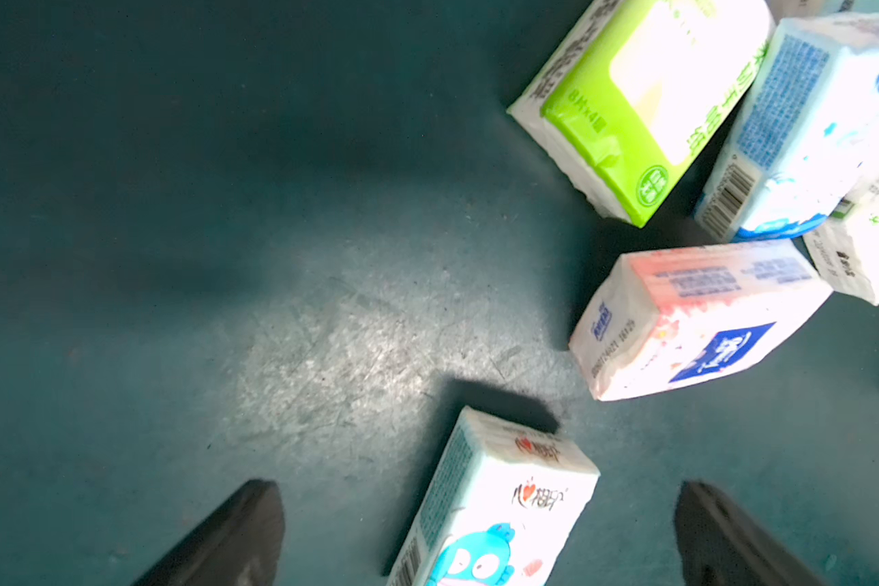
Starting from the light blue cartoon packet at pixel (508,495), which way in the image do you go to reach the green packet at pixel (626,103): up or down? Up
Should the green packet at pixel (626,103) be moved right or left so that it lands in the horizontal middle of the photo? Left
